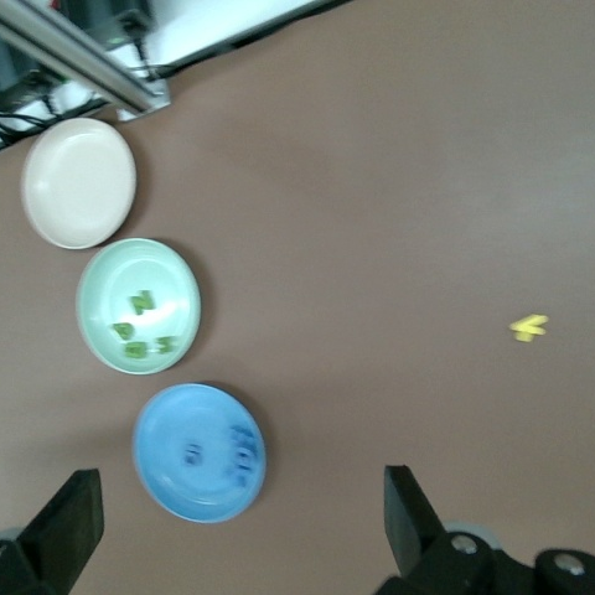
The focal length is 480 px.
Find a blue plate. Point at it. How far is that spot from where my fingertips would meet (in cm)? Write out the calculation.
Where the fingertips would meet: pixel (244, 474), depth ≈ 16.4 cm
Blue plate: pixel (197, 443), depth ≈ 69.8 cm
Ahead = object depth − fingertip depth = 69.8 − 16.4 = 53.4 cm
Right of the fingertips ≈ -10.4 cm
Down from the fingertips ≈ 15.0 cm
Distance = √(ahead² + right² + down²) = √(53.4² + (-10.4)² + 15.0²) = 56.4 cm
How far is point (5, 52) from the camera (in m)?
0.693
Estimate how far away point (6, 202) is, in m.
0.794
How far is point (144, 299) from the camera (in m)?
0.713
